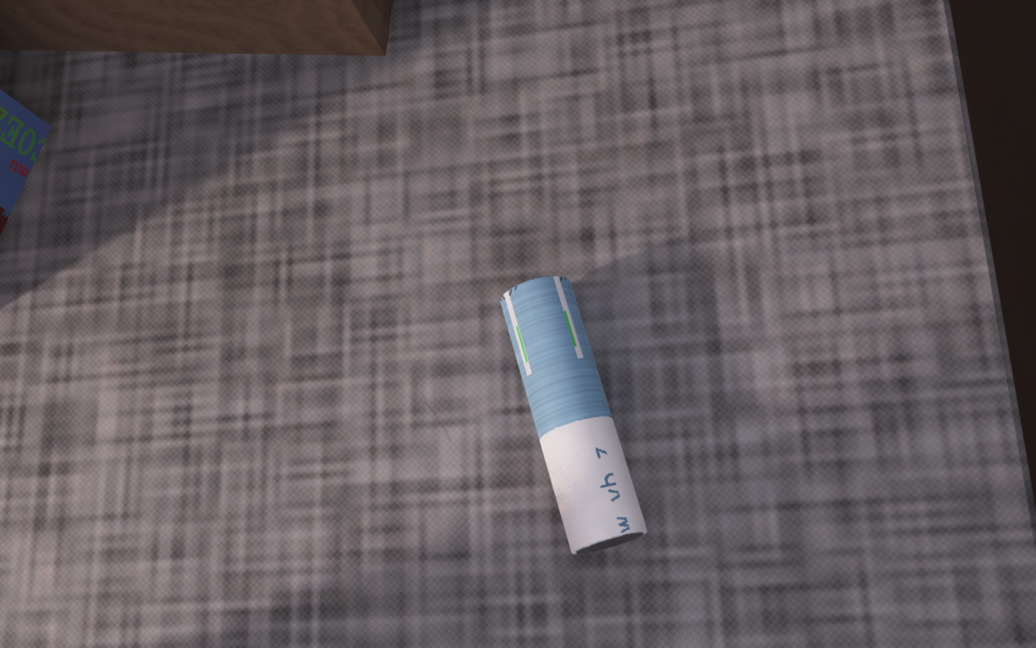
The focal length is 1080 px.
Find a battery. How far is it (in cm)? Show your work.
Position in the image: (571, 415)
Edge pixels: (529, 280), (611, 546)
Size in pixels = sqrt((611 - 529)^2 + (546 - 280)^2) = 278 px
True size ≈ 6.6 cm
Distance from the camera = focal length * true size / size in pixels = 1080 * 6.6 / 278 = 25.6 cm
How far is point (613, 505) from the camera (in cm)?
24.6
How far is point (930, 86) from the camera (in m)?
0.276
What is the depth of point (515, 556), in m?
0.264
